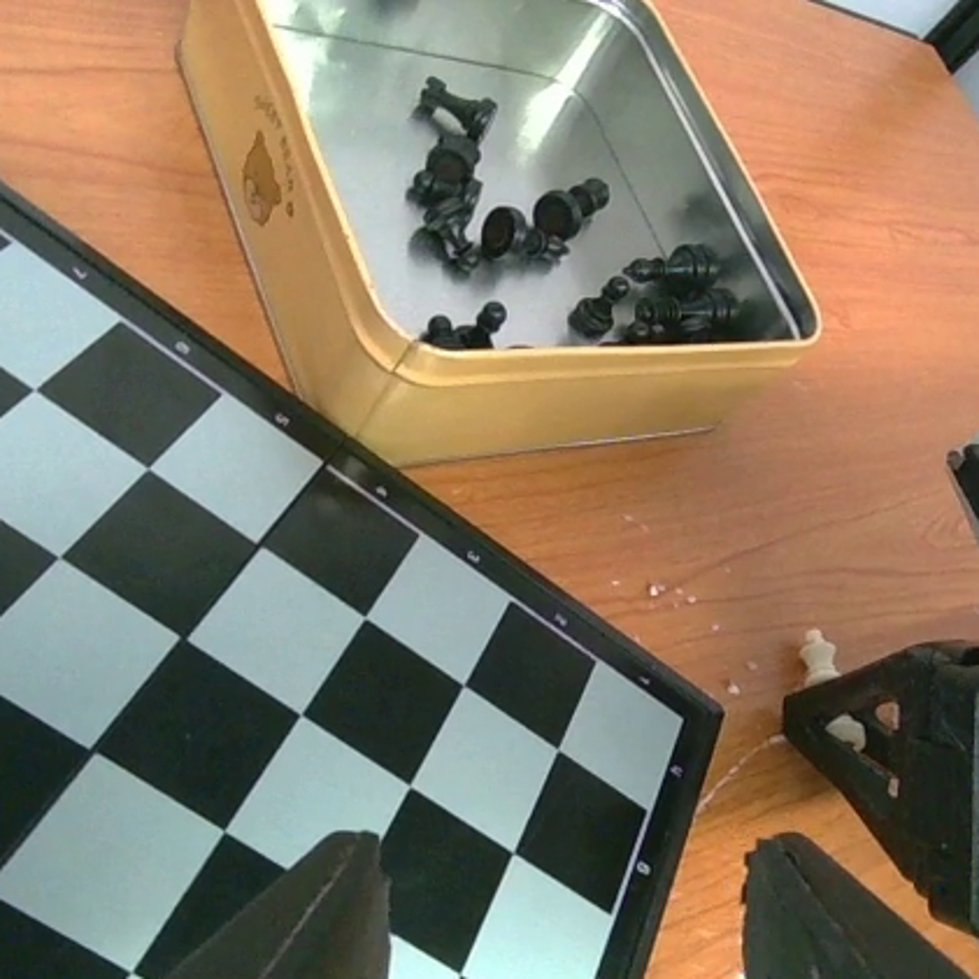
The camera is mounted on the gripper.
Hand cam up/down from the tool axis for the black chessmen near (559, 210): Up
TCP advance needed to reach the black chessmen near (559, 210): 11.7 inches
hand lateral shift for the chessboard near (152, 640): Left 3.7 inches
the chessboard forward distance from tips along the approach axis: 4.2 inches
